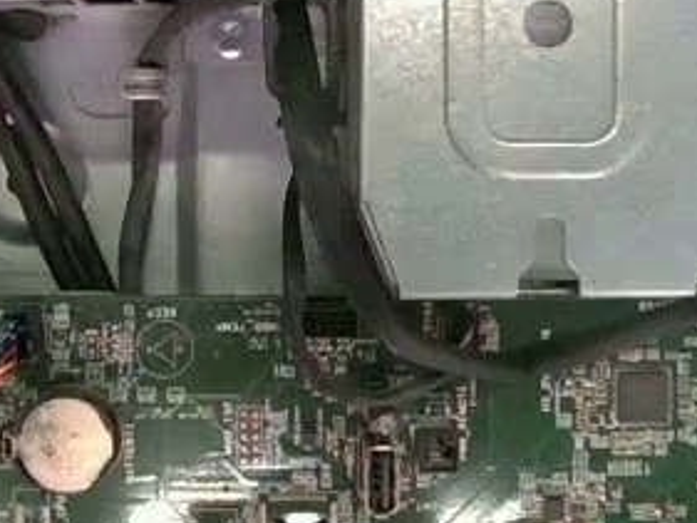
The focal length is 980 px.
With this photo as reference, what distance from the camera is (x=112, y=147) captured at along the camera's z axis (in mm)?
222

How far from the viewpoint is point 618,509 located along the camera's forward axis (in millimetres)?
221

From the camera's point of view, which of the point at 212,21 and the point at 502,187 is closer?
the point at 502,187

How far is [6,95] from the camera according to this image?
20.8cm

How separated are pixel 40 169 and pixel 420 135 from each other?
0.378ft

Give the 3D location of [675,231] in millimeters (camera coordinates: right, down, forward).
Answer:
(43, -4, 131)

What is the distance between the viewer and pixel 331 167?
0.136 meters

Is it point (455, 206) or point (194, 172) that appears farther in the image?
point (194, 172)

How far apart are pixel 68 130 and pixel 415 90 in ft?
0.391

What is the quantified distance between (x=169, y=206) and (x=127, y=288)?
0.021 m

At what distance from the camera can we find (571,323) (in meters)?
0.216

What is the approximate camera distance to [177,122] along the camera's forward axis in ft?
0.725

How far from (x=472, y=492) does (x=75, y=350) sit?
0.091 metres

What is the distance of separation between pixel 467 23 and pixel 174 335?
10.9 centimetres

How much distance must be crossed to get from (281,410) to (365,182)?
0.319 feet

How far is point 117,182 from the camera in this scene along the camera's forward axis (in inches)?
8.78

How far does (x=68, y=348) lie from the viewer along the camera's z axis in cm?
20.9

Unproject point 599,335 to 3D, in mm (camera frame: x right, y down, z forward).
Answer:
(51, 15, 208)

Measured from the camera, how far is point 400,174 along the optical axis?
0.128 metres

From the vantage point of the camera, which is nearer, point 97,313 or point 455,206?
point 455,206

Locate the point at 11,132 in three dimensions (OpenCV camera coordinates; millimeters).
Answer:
(-75, -29, 211)
